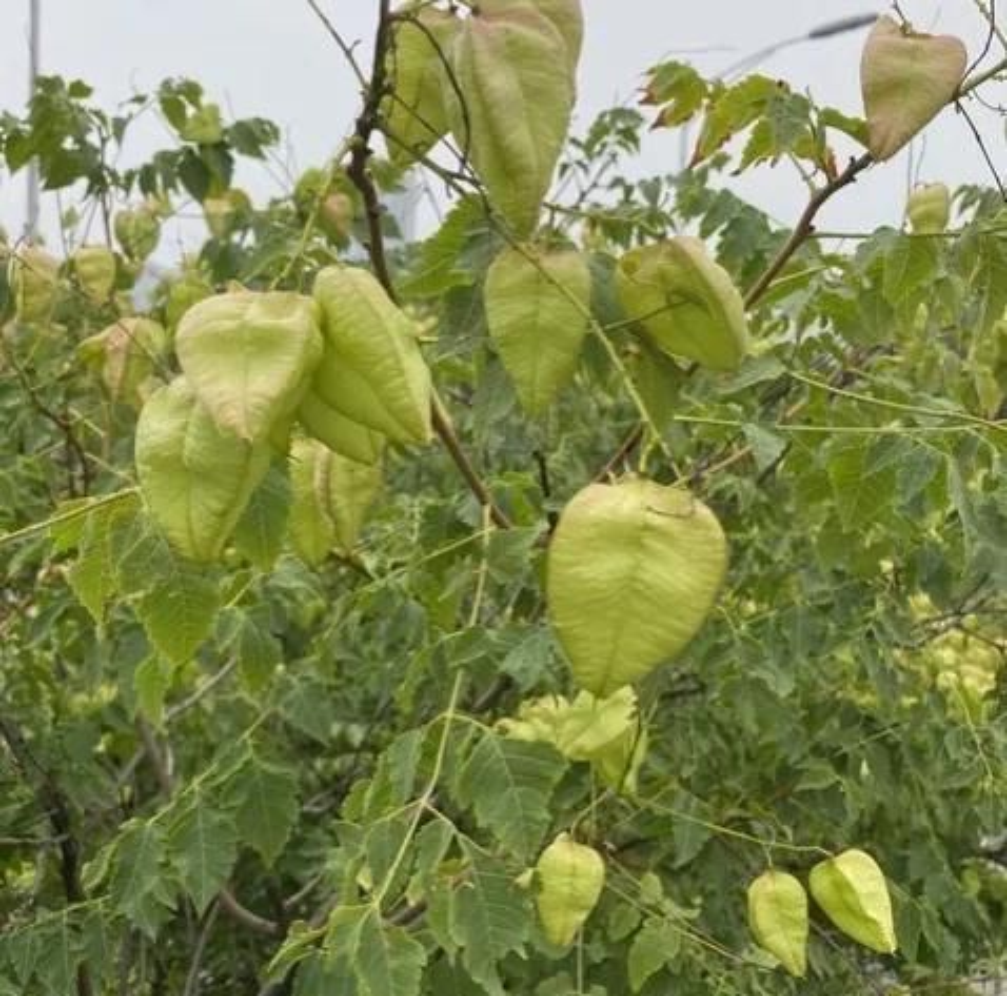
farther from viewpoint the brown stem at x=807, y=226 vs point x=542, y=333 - The brown stem at x=807, y=226.
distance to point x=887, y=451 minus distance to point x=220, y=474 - 16 centimetres.
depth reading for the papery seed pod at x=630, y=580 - 52 centimetres.
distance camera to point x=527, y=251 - 57 centimetres.
